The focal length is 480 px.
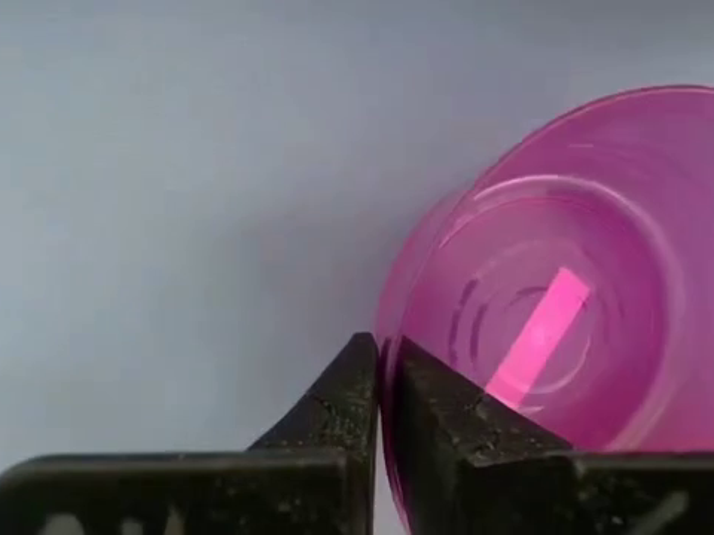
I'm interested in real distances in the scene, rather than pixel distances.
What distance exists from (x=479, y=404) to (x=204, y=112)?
0.326 feet

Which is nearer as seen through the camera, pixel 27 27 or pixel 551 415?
pixel 27 27

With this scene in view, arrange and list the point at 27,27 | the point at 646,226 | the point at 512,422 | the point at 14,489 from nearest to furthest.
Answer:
the point at 14,489
the point at 512,422
the point at 27,27
the point at 646,226

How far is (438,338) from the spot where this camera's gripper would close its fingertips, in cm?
3.3

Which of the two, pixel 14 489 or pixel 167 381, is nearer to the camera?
pixel 14 489

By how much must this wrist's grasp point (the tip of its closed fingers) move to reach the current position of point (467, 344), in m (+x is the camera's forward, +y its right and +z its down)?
(0.030, 0.026, 0.002)

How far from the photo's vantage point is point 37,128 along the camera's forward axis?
11.6cm

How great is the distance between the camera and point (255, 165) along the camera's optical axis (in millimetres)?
128

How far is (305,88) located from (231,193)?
0.035m

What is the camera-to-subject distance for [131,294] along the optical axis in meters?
0.124

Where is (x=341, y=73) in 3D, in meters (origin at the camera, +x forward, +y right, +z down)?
(0.133, -0.004, -0.053)

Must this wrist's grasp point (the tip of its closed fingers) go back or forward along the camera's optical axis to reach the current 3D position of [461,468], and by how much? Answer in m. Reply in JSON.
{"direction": "back", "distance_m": 0.050}

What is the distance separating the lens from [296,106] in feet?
0.426

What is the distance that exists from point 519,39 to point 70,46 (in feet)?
0.403

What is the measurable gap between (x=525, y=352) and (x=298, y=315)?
67 millimetres

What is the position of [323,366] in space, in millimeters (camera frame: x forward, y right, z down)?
(137, -10, 28)

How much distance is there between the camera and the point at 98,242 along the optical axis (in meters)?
0.121

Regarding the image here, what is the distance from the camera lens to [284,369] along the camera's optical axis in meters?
0.134

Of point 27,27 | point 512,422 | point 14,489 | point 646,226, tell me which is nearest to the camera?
point 14,489

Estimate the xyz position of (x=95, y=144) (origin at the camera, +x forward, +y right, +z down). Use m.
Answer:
(0.119, -0.066, -0.031)

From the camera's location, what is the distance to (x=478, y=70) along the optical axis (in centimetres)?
14.2

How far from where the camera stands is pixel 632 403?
5.78 inches

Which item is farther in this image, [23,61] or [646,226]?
[646,226]

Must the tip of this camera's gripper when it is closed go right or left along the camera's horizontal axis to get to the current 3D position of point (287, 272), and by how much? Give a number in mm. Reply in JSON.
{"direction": "left", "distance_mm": 24}

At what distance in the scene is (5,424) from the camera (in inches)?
4.67

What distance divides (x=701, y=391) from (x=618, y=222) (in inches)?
2.18

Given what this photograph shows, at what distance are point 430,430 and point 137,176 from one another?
0.319ft
